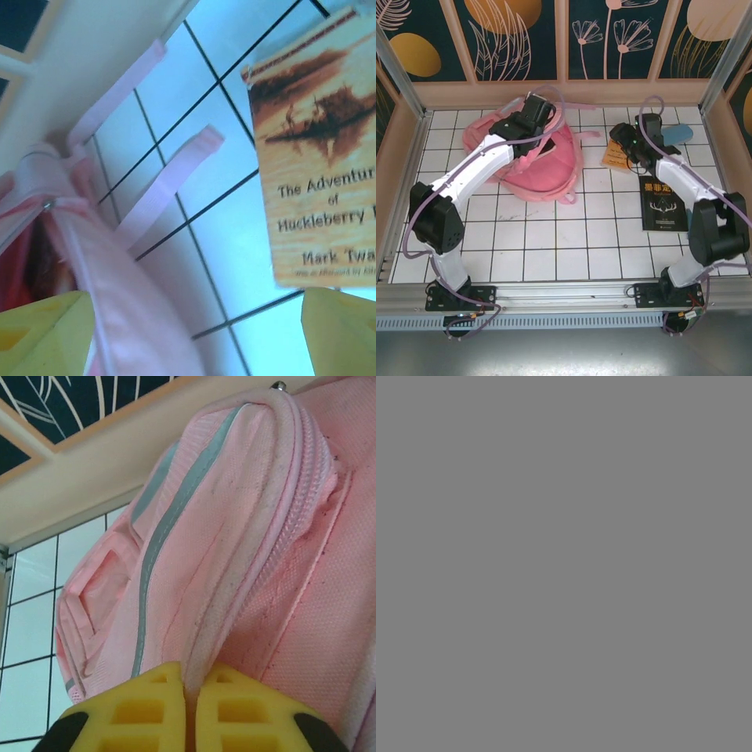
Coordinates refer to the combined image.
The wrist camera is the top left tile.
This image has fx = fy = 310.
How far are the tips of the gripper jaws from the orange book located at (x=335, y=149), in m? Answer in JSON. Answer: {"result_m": 0.154}
